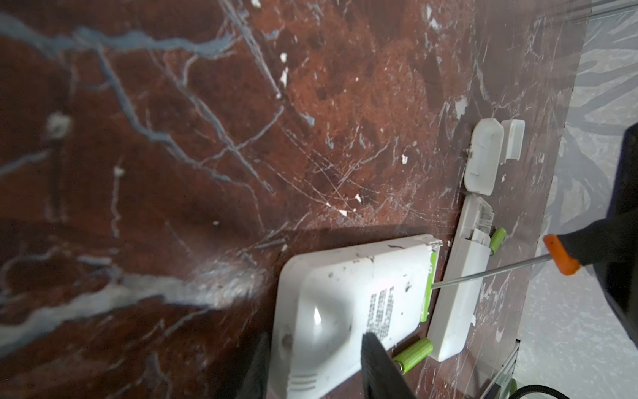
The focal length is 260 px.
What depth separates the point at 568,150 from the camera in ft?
1.950

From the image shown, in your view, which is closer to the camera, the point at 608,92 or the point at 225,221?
the point at 225,221

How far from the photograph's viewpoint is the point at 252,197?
84 millimetres

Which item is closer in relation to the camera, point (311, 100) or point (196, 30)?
point (196, 30)

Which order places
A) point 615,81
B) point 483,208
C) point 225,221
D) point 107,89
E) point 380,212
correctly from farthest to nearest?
point 615,81
point 483,208
point 380,212
point 225,221
point 107,89

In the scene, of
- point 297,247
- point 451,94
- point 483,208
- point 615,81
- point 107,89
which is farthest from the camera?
point 615,81

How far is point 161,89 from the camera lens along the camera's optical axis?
63 millimetres

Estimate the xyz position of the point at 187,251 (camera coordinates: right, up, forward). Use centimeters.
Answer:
(-3.8, -1.4, 7.3)

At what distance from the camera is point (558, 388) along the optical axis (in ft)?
1.891

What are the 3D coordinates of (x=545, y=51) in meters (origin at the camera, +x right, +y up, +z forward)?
(0.285, 0.175, 0.330)

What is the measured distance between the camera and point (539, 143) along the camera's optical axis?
1.323ft

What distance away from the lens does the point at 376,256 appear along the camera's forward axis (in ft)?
0.367

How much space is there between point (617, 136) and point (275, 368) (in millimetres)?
803

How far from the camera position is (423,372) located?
0.715 ft

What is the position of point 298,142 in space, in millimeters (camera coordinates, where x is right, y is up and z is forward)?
(-8, 19, 94)

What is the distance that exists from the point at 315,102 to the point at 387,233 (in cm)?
8.2

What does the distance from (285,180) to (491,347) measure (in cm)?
47.6

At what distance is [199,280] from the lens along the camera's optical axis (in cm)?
7.6

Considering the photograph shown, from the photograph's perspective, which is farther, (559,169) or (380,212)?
(559,169)

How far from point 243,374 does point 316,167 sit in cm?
6.8

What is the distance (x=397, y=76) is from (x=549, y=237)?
108mm

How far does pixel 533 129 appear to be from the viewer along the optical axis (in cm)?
36.1

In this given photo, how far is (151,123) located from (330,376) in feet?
0.324
